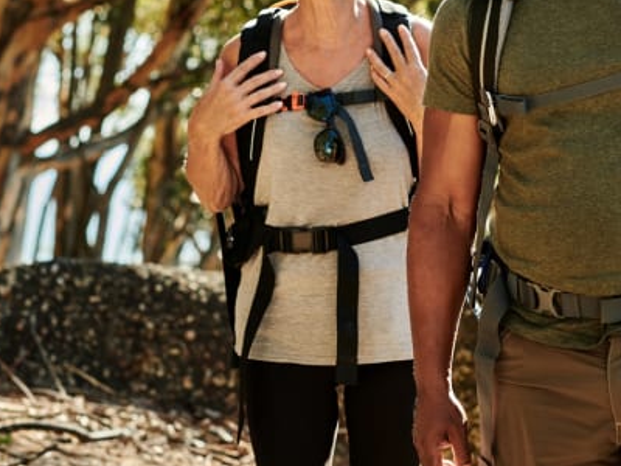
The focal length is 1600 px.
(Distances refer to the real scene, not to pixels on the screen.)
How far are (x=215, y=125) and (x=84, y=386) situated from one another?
521cm

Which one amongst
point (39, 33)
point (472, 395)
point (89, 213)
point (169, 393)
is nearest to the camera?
point (472, 395)

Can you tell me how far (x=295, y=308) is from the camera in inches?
155

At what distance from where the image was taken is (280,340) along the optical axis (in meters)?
3.95

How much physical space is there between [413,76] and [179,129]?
794 inches

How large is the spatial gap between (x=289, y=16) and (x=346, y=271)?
0.73 metres

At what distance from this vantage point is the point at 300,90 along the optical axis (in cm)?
404

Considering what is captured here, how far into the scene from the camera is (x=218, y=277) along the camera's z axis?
367 inches

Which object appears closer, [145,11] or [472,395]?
[472,395]

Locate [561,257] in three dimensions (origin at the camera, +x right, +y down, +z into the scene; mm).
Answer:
(498, 48, 3165)

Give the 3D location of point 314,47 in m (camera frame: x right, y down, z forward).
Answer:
(0.01, -0.48, 4.10)

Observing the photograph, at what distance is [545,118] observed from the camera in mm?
3167

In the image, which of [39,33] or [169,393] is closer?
[169,393]

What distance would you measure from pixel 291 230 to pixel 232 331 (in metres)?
0.35

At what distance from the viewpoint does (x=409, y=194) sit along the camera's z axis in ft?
13.2

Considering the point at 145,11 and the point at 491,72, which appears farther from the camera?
the point at 145,11

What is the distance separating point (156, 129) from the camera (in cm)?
2468

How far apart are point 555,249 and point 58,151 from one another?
12801mm

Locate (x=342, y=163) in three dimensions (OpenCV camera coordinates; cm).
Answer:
(8, -17, 398)

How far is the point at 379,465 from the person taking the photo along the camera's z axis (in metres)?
3.91

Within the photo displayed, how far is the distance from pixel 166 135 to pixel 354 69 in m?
19.4

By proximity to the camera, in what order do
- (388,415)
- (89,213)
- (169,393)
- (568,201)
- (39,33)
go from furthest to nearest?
(89,213) > (39,33) > (169,393) > (388,415) > (568,201)

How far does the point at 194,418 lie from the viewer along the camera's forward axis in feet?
28.7
